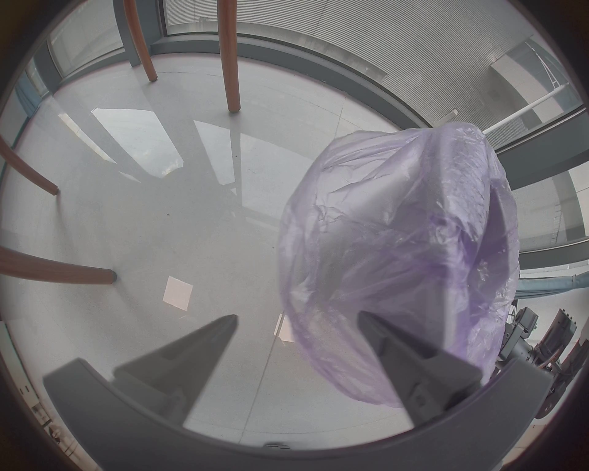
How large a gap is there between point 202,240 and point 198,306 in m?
0.110

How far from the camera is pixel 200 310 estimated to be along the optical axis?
226mm

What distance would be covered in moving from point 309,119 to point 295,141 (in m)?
0.087

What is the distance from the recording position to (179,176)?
24.3cm

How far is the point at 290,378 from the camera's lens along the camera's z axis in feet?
0.792

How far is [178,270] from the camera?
0.740 ft

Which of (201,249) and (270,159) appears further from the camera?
(270,159)

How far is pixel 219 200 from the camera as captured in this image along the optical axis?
257 mm

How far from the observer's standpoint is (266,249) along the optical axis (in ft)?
0.874

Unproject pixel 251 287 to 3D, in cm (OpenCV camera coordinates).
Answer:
(-7.0, 8.4, 25.2)

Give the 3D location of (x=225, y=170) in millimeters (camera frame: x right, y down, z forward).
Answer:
(-126, -120, 266)

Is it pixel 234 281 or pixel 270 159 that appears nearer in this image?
pixel 234 281

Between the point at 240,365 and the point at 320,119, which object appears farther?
the point at 320,119

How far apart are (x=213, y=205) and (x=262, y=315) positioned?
0.205 metres

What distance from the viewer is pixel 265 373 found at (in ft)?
0.766

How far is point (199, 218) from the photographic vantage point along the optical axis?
0.245 meters

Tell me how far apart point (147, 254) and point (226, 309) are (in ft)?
0.552

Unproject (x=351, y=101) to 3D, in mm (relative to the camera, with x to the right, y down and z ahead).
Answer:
(177, -416, 381)

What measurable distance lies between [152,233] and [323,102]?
1.648 feet

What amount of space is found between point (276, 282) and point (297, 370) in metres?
0.179

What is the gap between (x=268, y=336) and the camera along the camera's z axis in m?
0.246
